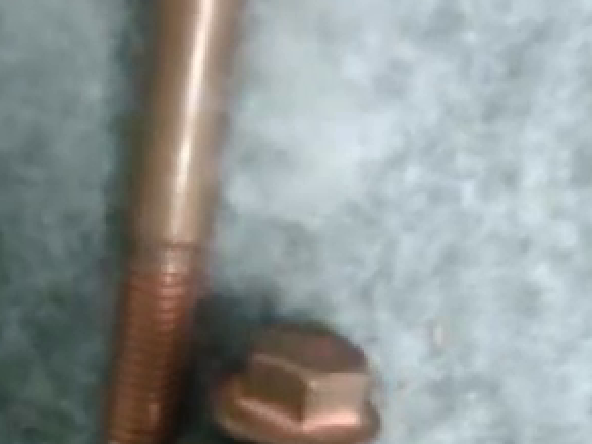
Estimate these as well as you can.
Operator: please estimate depth for the surface at (182,253)
(Unit: m)
Robot: 0.101
Operator: From the camera's point of view, is the surface at (291,255) more than 0.13 m away? Answer yes or no.
Robot: No.
Operator: The bolt near (293,394) — depth? (Unit: m)
Robot: 0.096
Operator: Work out how far the surface at (464,94) is from the camera's viewpoint. (Unit: m)
Robot: 0.100
Operator: What's the range from the camera to the surface at (300,422)? (Unit: m)
Robot: 0.096
